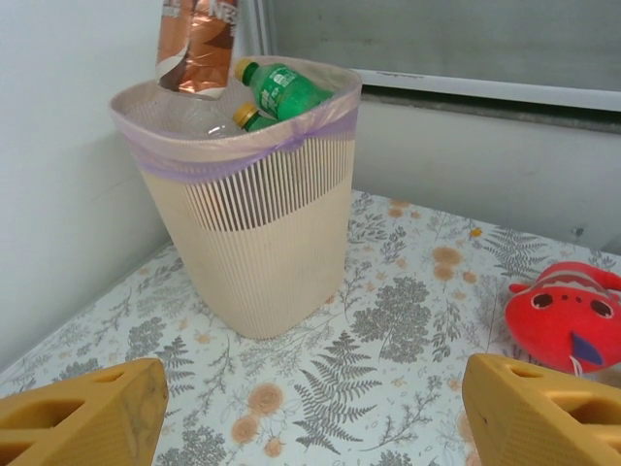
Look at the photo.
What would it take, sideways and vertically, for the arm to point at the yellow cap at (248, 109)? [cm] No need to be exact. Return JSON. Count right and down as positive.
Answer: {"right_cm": -7, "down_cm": -1}
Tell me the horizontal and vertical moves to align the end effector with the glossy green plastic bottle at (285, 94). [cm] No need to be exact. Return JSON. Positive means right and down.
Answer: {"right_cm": -3, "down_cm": -3}
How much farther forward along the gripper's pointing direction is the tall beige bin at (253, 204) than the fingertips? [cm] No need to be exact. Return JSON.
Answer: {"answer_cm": 28}
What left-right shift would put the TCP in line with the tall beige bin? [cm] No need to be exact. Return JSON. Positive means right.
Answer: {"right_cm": -6}
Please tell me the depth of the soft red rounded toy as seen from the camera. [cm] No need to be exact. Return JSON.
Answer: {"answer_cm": 41}
